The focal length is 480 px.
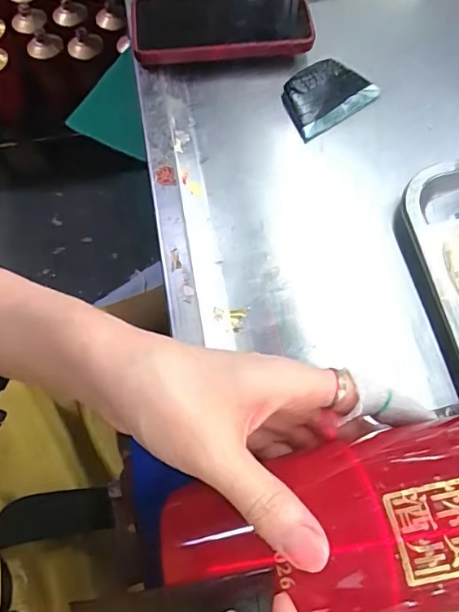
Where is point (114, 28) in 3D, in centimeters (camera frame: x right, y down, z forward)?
(-25.0, -60.2, 103.4)

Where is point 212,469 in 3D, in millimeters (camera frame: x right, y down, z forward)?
(-7, 64, 187)

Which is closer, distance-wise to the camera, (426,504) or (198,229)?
(426,504)

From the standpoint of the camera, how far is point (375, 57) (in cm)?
59.3

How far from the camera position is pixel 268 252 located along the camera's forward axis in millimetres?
381

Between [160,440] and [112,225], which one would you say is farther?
[112,225]

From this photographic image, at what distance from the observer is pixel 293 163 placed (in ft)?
1.359

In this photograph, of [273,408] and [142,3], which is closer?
[273,408]

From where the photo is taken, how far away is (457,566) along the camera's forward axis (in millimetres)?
185

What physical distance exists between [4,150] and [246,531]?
117.1 centimetres

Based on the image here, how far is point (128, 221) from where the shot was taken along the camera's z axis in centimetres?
125.4

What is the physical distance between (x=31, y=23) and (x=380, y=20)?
2.636 feet

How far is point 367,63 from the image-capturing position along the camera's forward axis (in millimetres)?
595

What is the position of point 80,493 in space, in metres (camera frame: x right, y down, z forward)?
(-0.110, 0.139, 0.352)

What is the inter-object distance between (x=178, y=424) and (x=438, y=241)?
28.2 cm

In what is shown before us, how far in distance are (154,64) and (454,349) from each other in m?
0.360

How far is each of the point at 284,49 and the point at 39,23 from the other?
86.4cm

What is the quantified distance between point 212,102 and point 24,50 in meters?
0.775

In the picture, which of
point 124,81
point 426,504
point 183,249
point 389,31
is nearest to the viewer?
point 426,504

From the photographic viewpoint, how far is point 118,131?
73.2 cm

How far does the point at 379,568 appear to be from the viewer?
0.188 metres

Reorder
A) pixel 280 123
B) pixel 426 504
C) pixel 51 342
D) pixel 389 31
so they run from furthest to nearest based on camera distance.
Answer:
pixel 389 31
pixel 280 123
pixel 51 342
pixel 426 504

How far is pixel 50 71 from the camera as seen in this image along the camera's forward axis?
101.9 cm
